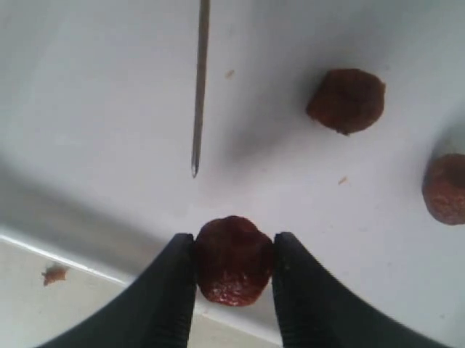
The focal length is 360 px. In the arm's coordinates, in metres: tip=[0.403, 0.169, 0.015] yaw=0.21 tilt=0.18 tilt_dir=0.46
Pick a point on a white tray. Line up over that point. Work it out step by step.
White tray: pixel (99, 188)
Where the gripper would land: (236, 260)
Gap right in the picture ≈ -0.047 m
Gap up in the picture ≈ 0.015 m
Picture right, in the arm's axes = (cos(yaw), sin(yaw)) = (cos(0.21), sin(0.21)) = (0.978, 0.208)
Picture up, in the arm's axes = (-sin(yaw), cos(yaw)) = (-0.208, 0.978)
Move = gap right × picture right + gap up × picture up = -0.047 × (0.978, 0.208) + 0.015 × (-0.208, 0.978) = (-0.049, 0.005) m
New position = tip + move = (0.403, 0.169) + (-0.049, 0.005) = (0.354, 0.174) m
Distance to move = √((-0.049)² + 0.005²) = 0.049 m
Lined up before the move (within 0.02 m)? 0.049 ≥ 0.02, so no
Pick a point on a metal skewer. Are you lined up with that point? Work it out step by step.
Metal skewer: pixel (204, 16)
Where the gripper would land: (236, 260)
Gap right in the picture ≈ -0.007 m
Gap up in the picture ≈ 0.077 m
Picture right, in the arm's axes = (cos(yaw), sin(yaw)) = (cos(0.21), sin(0.21)) = (0.978, 0.208)
Picture up, in the arm's axes = (-sin(yaw), cos(yaw)) = (-0.208, 0.978)
Move = gap right × picture right + gap up × picture up = -0.007 × (0.978, 0.208) + 0.077 × (-0.208, 0.978) = (-0.023, 0.074) m
New position = tip + move = (0.403, 0.169) + (-0.023, 0.074) = (0.380, 0.243) m
Distance to move = √((-0.023)² + 0.074²) = 0.077 m
Lined up (within 0.02 m)? 0.077 ≥ 0.02, so no
